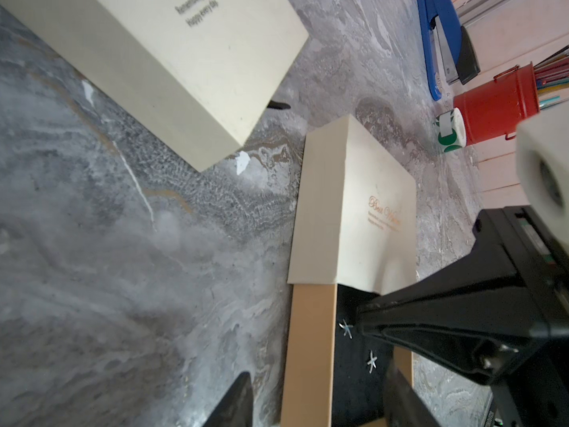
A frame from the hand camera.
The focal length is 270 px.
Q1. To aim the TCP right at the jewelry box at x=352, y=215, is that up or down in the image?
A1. up

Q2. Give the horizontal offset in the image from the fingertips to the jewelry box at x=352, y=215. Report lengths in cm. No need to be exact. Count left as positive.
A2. -2

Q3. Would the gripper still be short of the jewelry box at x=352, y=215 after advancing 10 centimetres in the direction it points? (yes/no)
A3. no

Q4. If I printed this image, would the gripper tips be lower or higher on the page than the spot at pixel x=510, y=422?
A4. higher

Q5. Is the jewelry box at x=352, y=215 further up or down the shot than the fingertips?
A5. up

